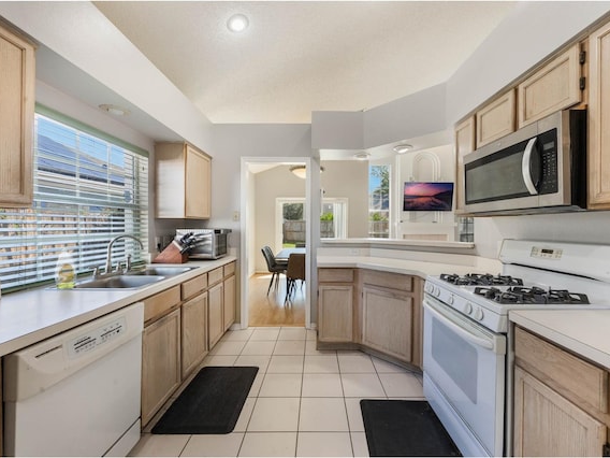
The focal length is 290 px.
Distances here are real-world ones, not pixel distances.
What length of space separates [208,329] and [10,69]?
6.72ft

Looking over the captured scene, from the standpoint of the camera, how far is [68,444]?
111cm

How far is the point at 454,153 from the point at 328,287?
1.58m

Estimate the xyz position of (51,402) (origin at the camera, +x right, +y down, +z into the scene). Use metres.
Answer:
(-0.89, 0.61, 1.06)

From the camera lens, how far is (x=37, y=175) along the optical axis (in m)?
1.72

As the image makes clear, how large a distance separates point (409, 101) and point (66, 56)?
2401 millimetres

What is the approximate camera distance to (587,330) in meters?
0.90

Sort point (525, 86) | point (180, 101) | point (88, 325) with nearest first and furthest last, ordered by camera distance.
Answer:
point (88, 325), point (525, 86), point (180, 101)

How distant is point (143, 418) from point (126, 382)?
12.6 inches

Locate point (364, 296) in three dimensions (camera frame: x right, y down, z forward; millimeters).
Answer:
(546, 608, 2557)

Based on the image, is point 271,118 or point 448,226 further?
point 448,226

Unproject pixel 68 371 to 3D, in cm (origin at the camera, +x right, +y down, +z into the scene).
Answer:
(-86, 52, 110)

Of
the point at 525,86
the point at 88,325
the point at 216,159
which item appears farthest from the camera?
the point at 216,159

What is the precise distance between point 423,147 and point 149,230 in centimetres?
281

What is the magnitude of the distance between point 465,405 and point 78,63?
2568mm

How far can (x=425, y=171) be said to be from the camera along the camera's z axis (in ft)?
16.4

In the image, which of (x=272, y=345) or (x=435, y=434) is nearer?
(x=435, y=434)

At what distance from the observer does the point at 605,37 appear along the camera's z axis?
1079 mm

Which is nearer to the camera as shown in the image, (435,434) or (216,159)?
(435,434)

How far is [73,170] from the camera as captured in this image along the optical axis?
1970mm

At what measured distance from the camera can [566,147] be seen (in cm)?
117

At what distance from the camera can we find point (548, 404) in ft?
3.08

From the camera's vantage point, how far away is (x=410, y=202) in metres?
4.90
